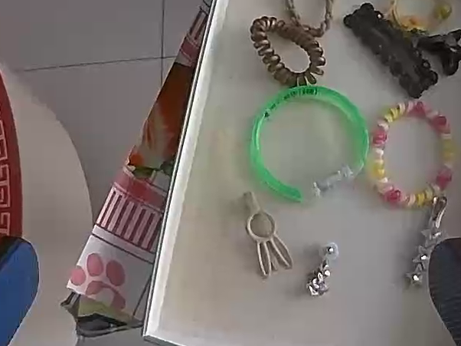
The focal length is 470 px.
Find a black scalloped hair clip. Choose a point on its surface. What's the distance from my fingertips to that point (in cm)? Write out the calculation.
Where the fingertips would meet: pixel (232, 228), depth: about 13.1 cm
Black scalloped hair clip: pixel (387, 39), depth: about 32.8 cm
Ahead = object depth - fingertip depth = 32.8 - 13.1 = 19.7 cm
Right of the fingertips: about 11.2 cm
Down from the fingertips: about -8.2 cm
Total distance = sqrt(ahead^2 + right^2 + down^2) = sqrt(19.7^2 + 11.2^2 + (-8.2)^2) = 24.1 cm
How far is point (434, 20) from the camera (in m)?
0.337
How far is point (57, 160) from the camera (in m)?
0.656
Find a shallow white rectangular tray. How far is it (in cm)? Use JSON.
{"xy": [212, 305], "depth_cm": 28.1}
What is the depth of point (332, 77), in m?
0.327
